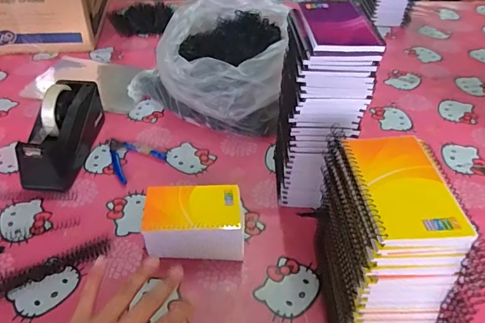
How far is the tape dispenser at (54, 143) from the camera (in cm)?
69.7
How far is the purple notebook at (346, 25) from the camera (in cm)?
51.4
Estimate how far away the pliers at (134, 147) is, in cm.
72.3
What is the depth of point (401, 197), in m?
0.386
